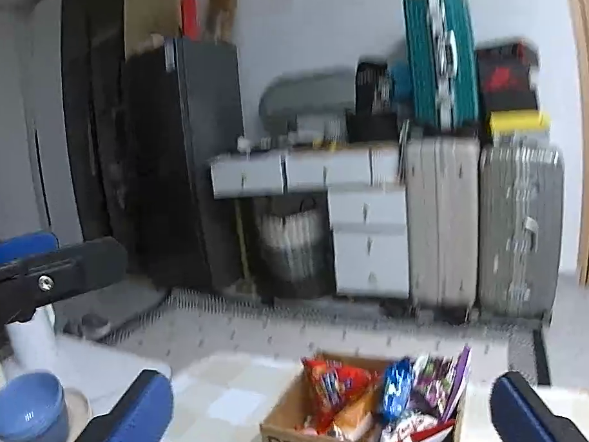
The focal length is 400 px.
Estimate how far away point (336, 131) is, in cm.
204.5
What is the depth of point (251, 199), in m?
2.250
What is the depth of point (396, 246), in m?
1.961
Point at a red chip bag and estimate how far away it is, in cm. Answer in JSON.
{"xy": [332, 382], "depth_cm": 47.0}
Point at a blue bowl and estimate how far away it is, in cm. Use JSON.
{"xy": [28, 417], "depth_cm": 54.8}
